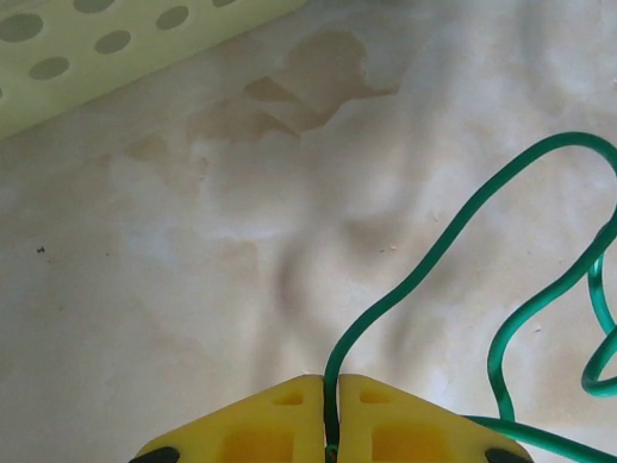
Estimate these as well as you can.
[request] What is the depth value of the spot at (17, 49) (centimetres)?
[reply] 9.2 cm.
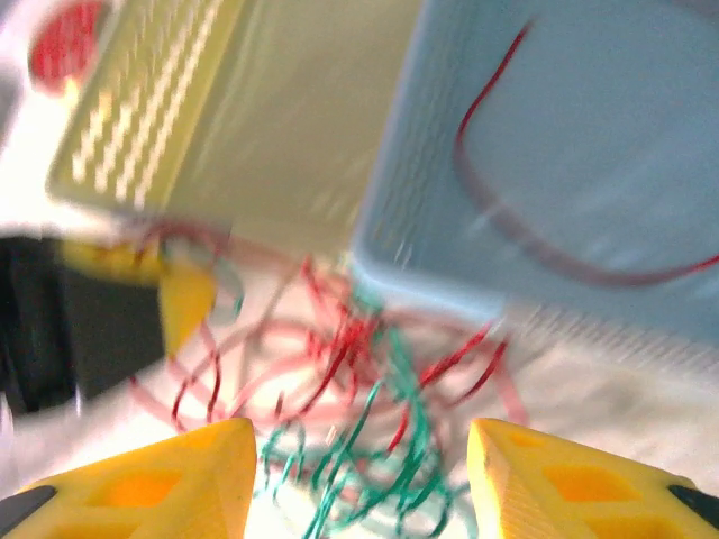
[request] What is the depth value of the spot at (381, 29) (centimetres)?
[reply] 31.1 cm.
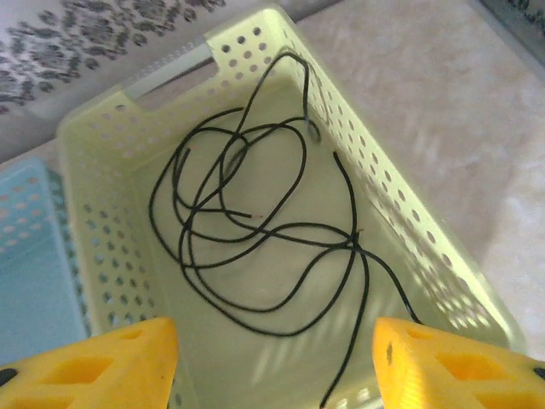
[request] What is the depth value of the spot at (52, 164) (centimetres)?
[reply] 38.4 cm.
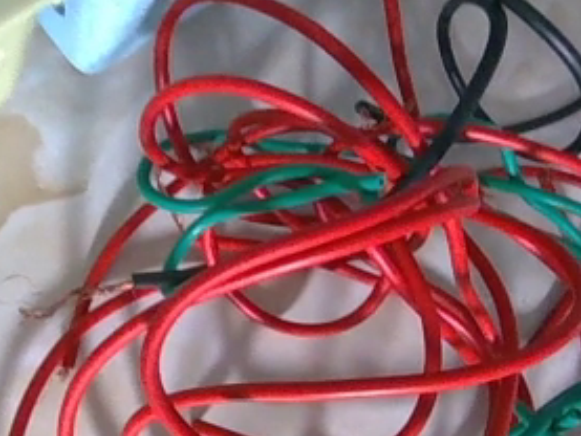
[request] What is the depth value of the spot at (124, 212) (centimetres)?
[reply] 19.4 cm.
